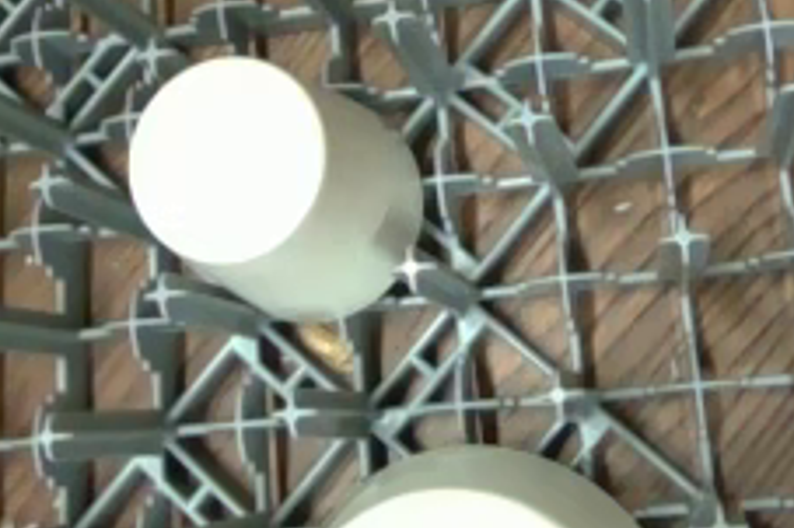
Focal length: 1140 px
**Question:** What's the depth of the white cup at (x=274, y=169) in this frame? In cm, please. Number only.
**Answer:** 30.4

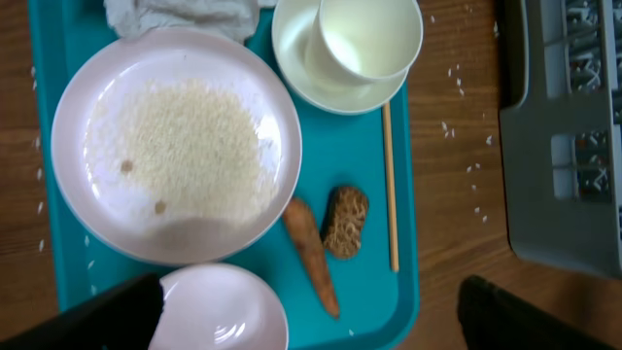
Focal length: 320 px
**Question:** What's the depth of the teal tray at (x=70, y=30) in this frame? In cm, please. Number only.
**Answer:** 24.6

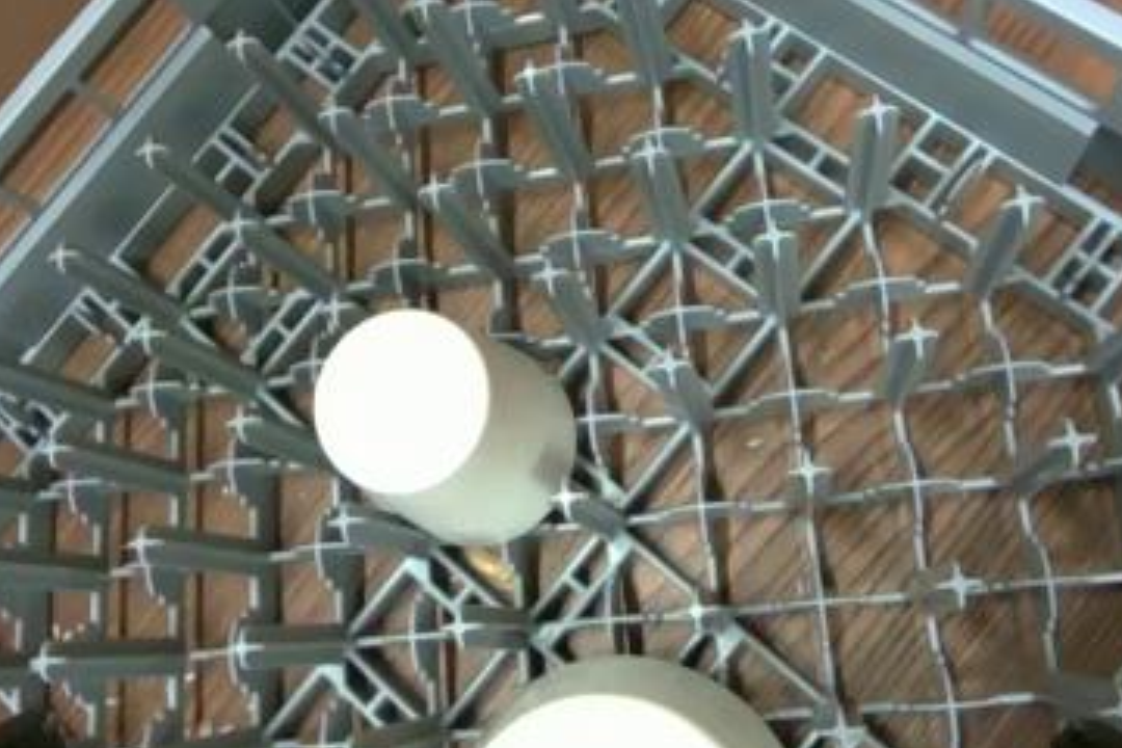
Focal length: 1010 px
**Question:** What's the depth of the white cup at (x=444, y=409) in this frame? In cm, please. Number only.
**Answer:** 30.4

